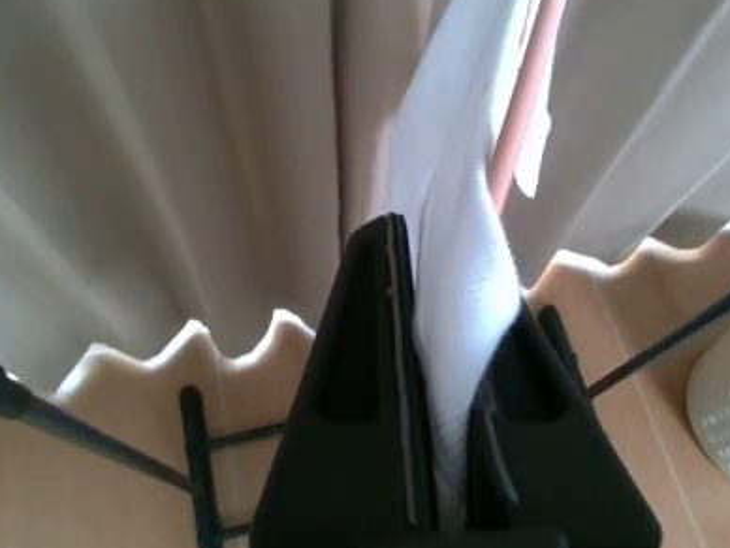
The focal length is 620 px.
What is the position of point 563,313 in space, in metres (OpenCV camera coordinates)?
(0.436, 0.086, 1.353)

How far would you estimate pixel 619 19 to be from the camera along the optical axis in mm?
690

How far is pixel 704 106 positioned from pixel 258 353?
3.035ft

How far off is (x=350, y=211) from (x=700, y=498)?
0.925 meters

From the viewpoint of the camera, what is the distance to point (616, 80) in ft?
2.575

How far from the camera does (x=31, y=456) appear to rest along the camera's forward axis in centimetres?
120.5

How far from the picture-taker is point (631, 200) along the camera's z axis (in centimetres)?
115.5

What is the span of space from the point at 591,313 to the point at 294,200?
0.828 metres

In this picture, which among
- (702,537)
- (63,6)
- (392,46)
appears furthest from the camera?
(702,537)

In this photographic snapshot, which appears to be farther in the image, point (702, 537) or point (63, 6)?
point (702, 537)

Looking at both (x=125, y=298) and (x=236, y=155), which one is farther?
(x=125, y=298)

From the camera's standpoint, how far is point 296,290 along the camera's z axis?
1110mm

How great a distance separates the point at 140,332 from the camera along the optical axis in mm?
1136

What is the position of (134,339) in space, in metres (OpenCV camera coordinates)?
(-0.435, 0.123, 1.165)

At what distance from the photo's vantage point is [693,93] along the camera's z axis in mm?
885

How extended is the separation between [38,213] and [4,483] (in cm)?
72.9

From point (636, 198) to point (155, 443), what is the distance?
3.416ft

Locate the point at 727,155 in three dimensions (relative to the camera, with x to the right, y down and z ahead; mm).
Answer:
(587, -193, 986)

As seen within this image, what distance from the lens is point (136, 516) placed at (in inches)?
45.79

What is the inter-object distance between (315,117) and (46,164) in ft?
0.945

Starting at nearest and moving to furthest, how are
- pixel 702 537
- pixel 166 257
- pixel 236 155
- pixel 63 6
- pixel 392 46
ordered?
1. pixel 63 6
2. pixel 392 46
3. pixel 236 155
4. pixel 166 257
5. pixel 702 537

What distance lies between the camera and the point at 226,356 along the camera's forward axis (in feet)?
4.154
